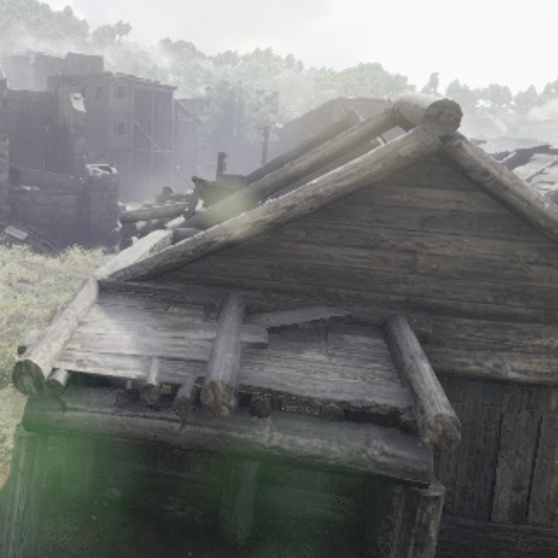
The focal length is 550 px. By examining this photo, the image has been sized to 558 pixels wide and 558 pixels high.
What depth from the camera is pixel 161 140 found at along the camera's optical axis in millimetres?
49382

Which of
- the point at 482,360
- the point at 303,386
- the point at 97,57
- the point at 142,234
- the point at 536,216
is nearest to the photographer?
the point at 303,386

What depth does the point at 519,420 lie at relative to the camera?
27.3ft

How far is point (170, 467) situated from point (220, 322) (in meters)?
2.80

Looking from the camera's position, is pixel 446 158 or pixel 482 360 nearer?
pixel 446 158

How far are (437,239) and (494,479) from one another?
3.49 metres

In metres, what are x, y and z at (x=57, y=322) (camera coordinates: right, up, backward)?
(-2.87, -0.56, -6.80)

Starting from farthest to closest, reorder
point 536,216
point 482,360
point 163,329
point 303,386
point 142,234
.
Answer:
point 142,234 → point 482,360 → point 536,216 → point 163,329 → point 303,386

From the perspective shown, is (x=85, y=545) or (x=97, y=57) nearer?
(x=85, y=545)

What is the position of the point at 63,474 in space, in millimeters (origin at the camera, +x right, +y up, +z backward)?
(-3441, -3093, -8394)

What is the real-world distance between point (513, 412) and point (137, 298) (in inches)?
216

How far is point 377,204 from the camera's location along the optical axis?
773cm

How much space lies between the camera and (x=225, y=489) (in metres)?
8.28

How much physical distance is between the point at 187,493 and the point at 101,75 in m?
40.4

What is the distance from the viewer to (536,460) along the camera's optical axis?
841 cm

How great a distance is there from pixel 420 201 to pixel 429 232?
446 millimetres

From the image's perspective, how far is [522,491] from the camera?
8.56m

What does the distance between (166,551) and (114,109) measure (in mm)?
39965

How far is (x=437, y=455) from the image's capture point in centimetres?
850

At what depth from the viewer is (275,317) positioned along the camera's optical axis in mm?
7712

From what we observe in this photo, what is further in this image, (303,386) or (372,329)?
(372,329)

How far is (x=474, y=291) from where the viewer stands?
8.11 meters

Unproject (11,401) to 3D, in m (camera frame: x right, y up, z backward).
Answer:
(-5.30, -2.43, -10.26)
